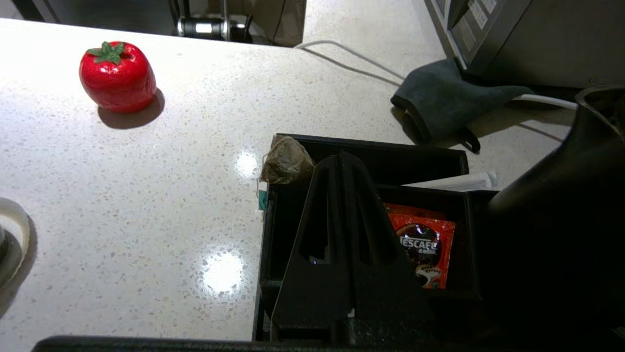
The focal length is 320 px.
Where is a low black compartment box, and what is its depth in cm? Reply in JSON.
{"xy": [370, 146], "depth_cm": 26.0}
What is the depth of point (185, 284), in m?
0.275
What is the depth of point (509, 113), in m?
0.441
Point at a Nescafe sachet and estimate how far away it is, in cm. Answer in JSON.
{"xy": [425, 245], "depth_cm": 25.8}
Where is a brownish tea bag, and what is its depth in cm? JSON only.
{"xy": [286, 163], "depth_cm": 22.9}
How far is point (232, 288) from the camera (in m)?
0.276
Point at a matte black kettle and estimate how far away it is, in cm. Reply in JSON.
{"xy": [561, 206], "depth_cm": 18.5}
